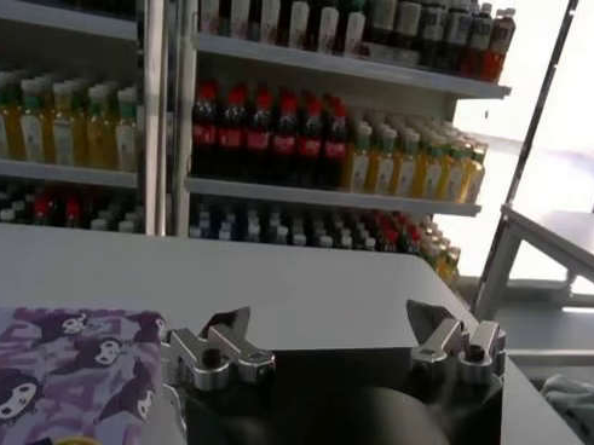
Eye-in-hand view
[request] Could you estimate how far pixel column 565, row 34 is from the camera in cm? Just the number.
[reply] 98.0
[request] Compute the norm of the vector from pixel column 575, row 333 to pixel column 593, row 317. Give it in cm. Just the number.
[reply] 28.9
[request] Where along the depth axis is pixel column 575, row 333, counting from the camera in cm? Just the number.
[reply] 197.1
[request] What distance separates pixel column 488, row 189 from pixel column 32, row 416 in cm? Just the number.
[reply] 191.6
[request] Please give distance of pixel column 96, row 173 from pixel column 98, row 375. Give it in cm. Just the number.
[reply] 86.9
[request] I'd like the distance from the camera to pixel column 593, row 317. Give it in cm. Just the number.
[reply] 214.2
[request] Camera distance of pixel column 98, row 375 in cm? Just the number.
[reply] 28.6
